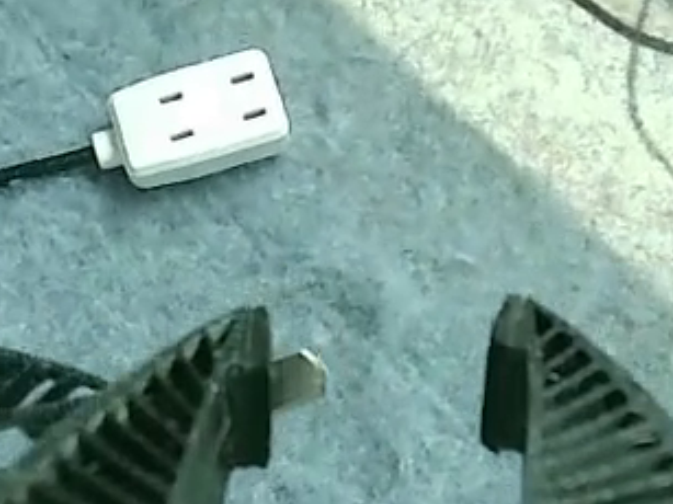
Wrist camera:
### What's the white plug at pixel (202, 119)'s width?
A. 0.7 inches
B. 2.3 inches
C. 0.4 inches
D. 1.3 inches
D

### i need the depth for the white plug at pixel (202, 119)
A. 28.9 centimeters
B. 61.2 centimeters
A

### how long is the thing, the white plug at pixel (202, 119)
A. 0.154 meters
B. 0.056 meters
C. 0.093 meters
B

